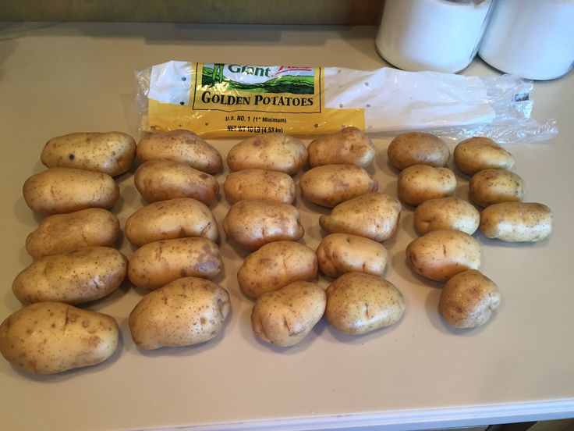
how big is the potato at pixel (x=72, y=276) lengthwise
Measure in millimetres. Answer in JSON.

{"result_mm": 110}

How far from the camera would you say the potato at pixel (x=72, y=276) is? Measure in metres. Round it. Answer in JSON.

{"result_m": 0.60}

